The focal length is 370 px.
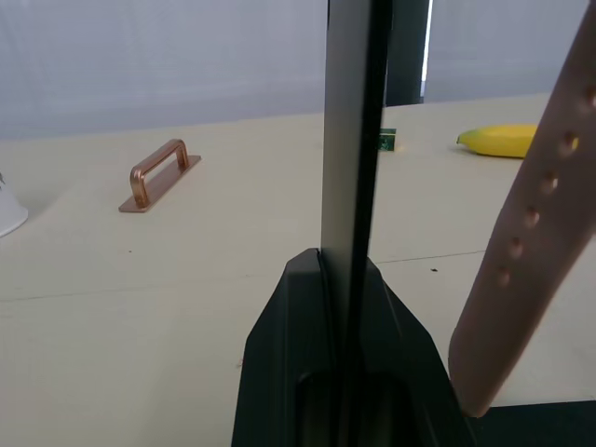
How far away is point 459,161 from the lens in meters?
0.38

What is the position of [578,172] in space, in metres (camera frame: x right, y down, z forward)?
(0.054, -0.010, 0.070)

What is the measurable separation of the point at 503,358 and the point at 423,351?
36mm

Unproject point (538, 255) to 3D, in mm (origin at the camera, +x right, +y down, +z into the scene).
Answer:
(52, 7, 78)

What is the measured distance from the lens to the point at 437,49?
0.70 metres

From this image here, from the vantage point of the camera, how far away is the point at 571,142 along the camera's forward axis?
0.229ft

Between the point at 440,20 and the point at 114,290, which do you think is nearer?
the point at 114,290

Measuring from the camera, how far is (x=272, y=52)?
67.9cm

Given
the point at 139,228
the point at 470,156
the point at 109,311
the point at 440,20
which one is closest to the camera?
the point at 109,311

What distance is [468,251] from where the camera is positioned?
247 millimetres

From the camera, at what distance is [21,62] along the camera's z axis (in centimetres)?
66.0

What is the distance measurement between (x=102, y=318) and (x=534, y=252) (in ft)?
0.74

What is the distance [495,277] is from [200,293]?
0.18 metres

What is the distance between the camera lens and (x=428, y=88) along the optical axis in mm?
730

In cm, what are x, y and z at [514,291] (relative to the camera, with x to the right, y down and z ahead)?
(5.0, 1.5, 8.3)

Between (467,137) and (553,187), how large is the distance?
1.155 ft

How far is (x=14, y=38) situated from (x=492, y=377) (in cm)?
85.7

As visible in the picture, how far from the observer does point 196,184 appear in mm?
384

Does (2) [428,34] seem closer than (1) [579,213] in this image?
No

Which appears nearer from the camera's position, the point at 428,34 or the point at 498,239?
the point at 498,239

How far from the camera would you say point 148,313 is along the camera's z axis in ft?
0.72

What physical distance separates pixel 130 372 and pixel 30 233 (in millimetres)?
214

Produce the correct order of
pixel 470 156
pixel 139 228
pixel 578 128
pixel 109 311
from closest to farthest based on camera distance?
pixel 578 128, pixel 109 311, pixel 139 228, pixel 470 156
